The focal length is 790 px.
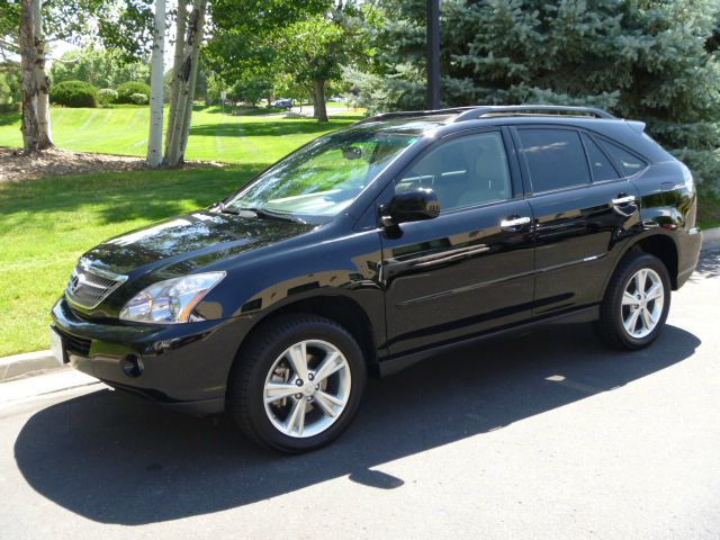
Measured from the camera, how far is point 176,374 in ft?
12.3

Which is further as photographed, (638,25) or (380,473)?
(638,25)

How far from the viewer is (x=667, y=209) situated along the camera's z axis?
570 cm

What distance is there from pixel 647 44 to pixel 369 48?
459cm

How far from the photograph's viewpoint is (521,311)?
16.2 ft

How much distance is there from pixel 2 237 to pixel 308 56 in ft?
127

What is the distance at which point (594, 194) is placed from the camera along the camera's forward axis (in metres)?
5.29

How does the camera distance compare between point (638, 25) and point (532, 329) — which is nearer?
point (532, 329)

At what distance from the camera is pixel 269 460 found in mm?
4070

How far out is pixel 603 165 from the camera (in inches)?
216

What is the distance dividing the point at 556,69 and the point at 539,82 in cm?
28

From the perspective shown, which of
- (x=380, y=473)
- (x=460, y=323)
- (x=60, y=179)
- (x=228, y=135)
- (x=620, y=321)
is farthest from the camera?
(x=228, y=135)

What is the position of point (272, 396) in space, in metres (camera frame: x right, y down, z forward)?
(-0.44, 0.64, 3.98)

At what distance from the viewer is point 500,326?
488 cm

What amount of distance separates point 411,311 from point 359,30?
832 cm

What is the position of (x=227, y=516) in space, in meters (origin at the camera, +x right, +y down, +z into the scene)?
(-0.58, 1.09, 3.49)

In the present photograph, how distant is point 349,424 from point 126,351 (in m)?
1.26

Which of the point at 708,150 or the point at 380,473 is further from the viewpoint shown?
the point at 708,150

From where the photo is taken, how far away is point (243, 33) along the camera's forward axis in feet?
56.4

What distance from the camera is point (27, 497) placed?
3709 mm

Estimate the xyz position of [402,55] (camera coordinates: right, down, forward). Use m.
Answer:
(0.60, -3.06, 11.31)

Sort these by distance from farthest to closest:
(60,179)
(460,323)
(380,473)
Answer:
1. (60,179)
2. (460,323)
3. (380,473)

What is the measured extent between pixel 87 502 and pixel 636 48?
888cm
